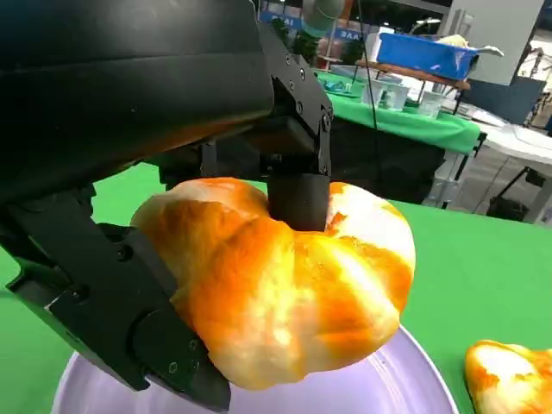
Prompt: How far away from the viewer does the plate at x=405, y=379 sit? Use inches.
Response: 8.0 in.

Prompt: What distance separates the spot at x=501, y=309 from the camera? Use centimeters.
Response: 30.2 cm.

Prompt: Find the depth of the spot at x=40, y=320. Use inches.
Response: 8.0 in.

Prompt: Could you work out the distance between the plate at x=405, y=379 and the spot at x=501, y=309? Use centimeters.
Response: 15.8 cm.

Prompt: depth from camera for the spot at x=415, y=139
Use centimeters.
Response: 80.7 cm.

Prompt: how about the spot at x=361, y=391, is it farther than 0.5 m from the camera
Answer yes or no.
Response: No.

